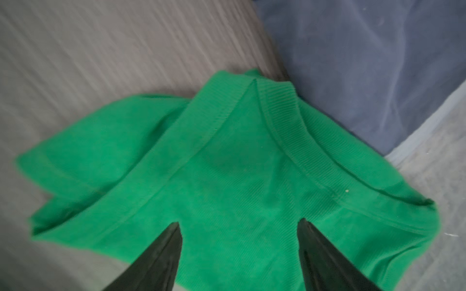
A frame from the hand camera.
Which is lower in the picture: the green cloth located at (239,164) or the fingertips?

the fingertips

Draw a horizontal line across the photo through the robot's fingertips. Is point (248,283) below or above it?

below

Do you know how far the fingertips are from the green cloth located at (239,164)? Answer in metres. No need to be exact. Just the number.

0.05

